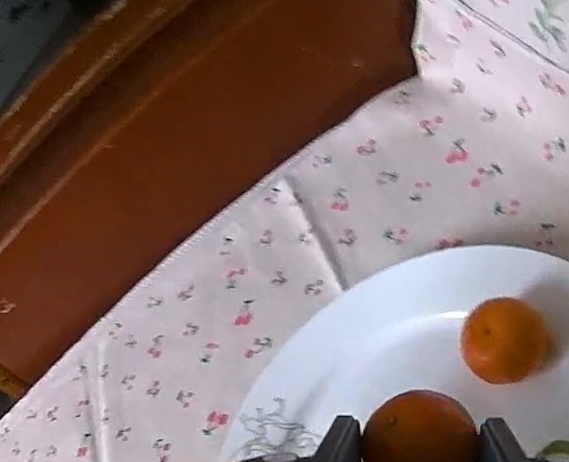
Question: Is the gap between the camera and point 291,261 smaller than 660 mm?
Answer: Yes.

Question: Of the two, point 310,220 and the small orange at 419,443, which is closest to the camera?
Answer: The small orange at 419,443.

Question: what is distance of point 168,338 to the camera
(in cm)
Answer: 40.0 cm.

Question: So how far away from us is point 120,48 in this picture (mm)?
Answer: 352 mm.

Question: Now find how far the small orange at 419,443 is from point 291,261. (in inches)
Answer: 9.6 in.

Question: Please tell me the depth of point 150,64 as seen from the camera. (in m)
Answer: 0.374 m.

